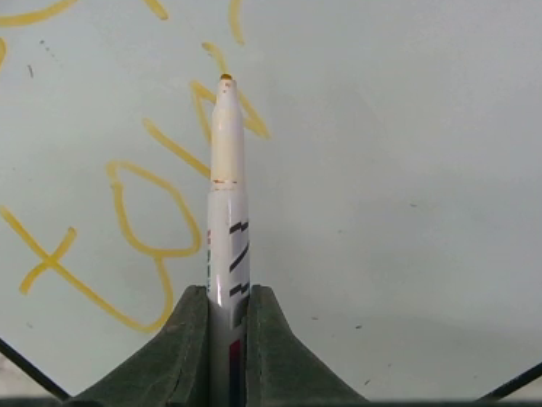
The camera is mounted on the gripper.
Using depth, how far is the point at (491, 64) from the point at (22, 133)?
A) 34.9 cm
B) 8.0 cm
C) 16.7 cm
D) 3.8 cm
C)
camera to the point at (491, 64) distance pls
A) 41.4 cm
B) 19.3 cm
B)
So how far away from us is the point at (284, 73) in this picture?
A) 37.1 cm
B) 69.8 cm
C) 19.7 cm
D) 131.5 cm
C)
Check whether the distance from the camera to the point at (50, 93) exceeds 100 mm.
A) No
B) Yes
B)
